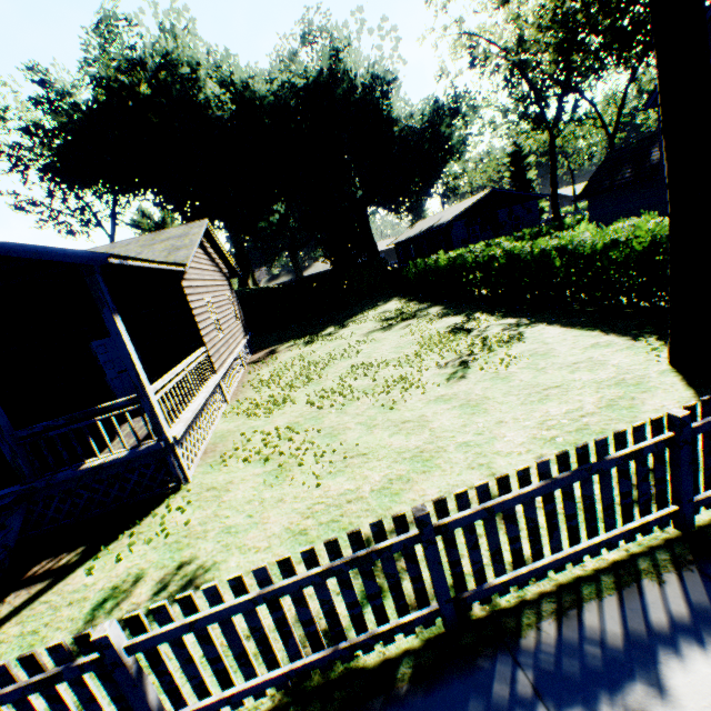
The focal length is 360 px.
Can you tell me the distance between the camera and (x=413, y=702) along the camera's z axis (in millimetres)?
2686

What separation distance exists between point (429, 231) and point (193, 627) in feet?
135

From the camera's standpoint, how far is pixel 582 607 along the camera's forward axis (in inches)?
118

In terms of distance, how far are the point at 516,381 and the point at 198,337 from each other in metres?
9.36

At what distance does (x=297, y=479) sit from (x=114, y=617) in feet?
9.56

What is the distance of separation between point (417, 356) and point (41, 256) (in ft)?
29.8

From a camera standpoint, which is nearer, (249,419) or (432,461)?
(432,461)

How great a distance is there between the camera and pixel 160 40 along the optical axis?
34.8m

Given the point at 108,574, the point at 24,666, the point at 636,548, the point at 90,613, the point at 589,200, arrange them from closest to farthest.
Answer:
the point at 24,666
the point at 636,548
the point at 90,613
the point at 108,574
the point at 589,200

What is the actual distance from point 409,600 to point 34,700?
3.09 meters

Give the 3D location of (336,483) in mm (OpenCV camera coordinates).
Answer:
(-320, 2113, 5855)

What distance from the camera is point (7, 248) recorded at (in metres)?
5.40

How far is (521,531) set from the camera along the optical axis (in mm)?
3998

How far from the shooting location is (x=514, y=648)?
285cm

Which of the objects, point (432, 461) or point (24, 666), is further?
point (432, 461)

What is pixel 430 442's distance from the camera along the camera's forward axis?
6.27 m

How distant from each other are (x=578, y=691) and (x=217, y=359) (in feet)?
38.8

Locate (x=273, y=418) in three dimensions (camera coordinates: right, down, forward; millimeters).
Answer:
(-2189, 1683, 9531)

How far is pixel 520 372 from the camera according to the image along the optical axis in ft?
26.4

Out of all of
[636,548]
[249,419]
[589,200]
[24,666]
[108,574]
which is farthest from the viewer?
[589,200]

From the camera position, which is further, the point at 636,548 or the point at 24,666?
the point at 636,548

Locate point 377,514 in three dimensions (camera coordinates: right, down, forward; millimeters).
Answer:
(298, 2191, 4887)

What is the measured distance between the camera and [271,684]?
2.96 meters
